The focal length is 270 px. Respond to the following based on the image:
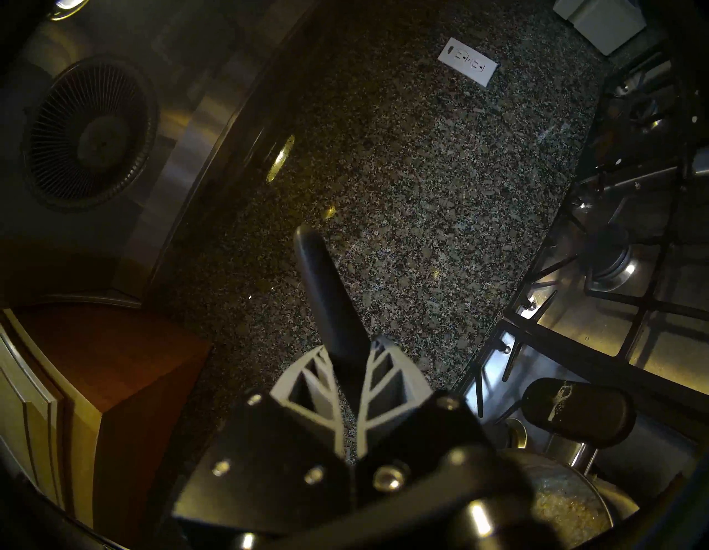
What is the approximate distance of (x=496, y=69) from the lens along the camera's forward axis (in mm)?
475

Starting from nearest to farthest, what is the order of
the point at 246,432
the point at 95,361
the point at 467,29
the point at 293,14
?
the point at 246,432
the point at 95,361
the point at 293,14
the point at 467,29

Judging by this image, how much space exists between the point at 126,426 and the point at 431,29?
2.884 feet

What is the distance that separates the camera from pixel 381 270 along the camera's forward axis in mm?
506

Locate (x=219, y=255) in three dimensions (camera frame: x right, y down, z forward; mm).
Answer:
(-252, -33, 509)

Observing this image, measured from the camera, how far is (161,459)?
0.537m

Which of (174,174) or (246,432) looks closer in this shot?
(246,432)

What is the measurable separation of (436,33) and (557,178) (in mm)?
387

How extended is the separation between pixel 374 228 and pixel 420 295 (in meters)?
0.154

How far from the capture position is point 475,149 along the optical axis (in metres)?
0.489

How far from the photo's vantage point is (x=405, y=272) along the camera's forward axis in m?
0.505

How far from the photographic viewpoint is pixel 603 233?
31.5cm

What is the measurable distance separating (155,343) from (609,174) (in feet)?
2.579

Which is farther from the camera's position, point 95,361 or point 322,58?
point 322,58

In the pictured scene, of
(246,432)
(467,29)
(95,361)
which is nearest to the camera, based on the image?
(246,432)

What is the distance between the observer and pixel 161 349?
16.53 inches

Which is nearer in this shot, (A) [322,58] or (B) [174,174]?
(B) [174,174]

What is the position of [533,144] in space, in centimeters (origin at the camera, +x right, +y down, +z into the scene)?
(36.9, -25.7, 48.5)

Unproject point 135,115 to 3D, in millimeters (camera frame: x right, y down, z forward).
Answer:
(-297, -217, 312)

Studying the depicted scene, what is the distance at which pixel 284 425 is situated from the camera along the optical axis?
0.068m

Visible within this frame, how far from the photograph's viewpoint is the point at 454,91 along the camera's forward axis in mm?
482

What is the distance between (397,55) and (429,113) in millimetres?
137

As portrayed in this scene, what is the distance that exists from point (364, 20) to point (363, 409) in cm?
68.1
